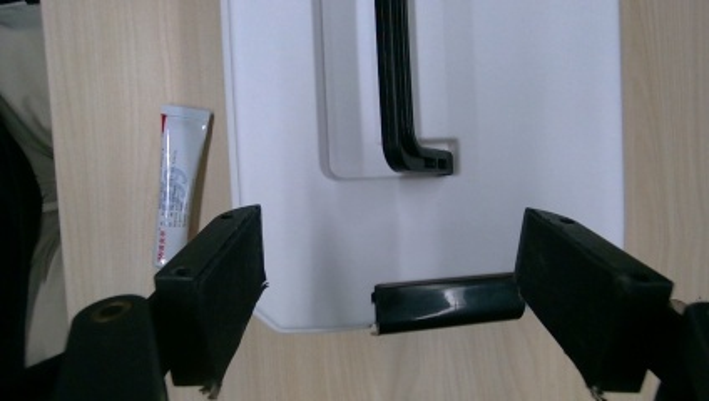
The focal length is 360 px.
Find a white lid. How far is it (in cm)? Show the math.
Position in the image: (517, 126)
Endpoints: (231, 166), (620, 157)
Apparent span = sqrt((620 - 231)**2 + (166 - 157)**2) = 389 px
Actual span ~ 17.2 cm
Distance from the camera = focal length * actual span / apparent span = 360 * 17.2 / 389 = 15.9 cm
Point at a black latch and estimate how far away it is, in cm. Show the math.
Position in the image: (448, 304)
Endpoints: (445, 280), (451, 327)
Apparent span = sqrt((451 - 445)**2 + (327 - 280)**2) = 47 px
Actual span ~ 2.1 cm
Distance from the camera = focal length * actual span / apparent span = 360 * 2.1 / 47 = 16.1 cm
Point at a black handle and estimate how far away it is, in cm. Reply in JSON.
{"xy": [400, 92], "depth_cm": 14.0}
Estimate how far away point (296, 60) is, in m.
0.147
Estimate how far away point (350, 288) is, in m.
0.152
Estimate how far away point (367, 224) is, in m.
0.152
